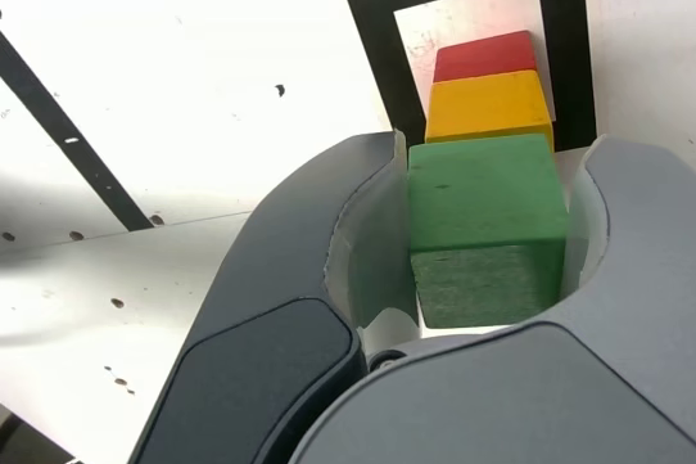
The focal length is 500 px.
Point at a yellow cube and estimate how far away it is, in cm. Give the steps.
Position in the image: (495, 106)
Edge pixels: (431, 104), (547, 110)
Size in the image = √((547 − 431)² + (110 − 104)²) = 116 px
Actual size ≈ 4.0 cm
Depth = focal length × actual size / size in the image = 500 × 4.0 / 116 = 17.2 cm
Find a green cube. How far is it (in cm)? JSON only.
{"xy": [489, 216], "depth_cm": 12.0}
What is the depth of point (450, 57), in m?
0.215
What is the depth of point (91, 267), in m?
0.346
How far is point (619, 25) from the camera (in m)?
0.213
